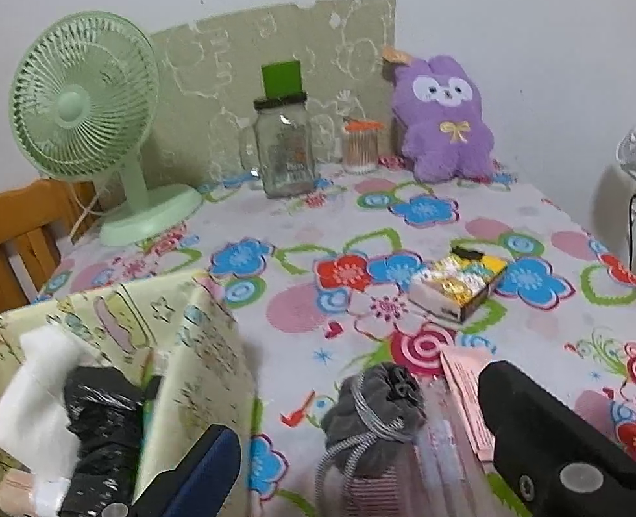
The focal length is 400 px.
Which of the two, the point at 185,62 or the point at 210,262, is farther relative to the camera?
the point at 185,62

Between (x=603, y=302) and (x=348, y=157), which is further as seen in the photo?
(x=348, y=157)

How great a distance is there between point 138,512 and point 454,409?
0.607 ft

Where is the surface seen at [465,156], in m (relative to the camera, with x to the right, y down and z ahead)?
(0.200, -0.148, 0.522)

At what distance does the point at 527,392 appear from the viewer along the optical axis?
0.068 metres

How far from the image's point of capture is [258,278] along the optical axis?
385 millimetres

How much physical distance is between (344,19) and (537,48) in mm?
341

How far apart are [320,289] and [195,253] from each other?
18.4 centimetres

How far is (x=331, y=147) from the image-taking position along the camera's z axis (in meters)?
0.667

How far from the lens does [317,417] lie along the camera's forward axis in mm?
235

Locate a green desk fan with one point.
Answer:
(80,121)

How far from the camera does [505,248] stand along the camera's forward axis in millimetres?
370

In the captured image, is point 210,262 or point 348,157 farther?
point 348,157

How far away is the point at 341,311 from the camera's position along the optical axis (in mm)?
322

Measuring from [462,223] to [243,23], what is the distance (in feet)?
1.530

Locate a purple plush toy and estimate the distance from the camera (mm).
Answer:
(444, 121), 521 mm

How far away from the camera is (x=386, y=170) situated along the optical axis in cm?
60.8

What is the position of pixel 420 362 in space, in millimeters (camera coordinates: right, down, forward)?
(70, 71, 260)

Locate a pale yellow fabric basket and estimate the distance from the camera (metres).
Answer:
(204, 354), 0.180 metres

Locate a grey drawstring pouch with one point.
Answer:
(379, 412)

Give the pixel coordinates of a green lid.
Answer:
[281, 80]

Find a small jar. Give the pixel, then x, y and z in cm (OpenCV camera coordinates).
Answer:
(360,146), at (5.8, -16.9, 58.3)

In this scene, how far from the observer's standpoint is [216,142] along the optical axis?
2.147 ft
